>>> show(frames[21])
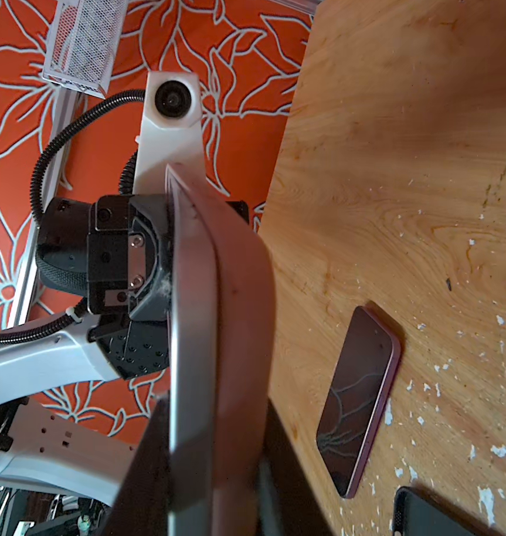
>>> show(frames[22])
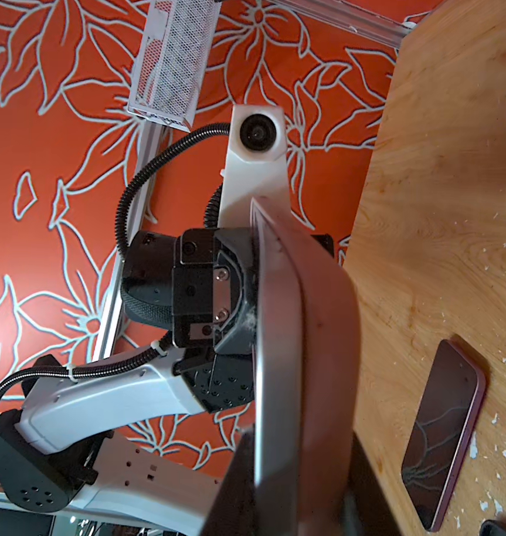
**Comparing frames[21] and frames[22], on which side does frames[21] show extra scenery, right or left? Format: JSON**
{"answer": "right"}

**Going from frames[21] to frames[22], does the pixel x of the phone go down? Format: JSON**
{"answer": "no"}

